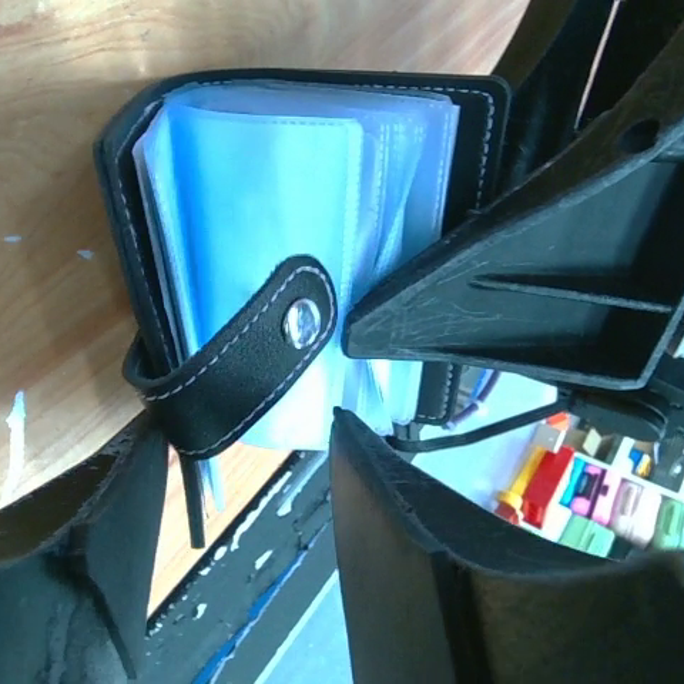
(1) Find: distance between gripper tips and the silver snap. No need to be exact.
Solution: 3cm
(2) Is the fingertip distance to the card holder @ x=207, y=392 shorter than 1.2cm? Reply YES or NO.
Solution: NO
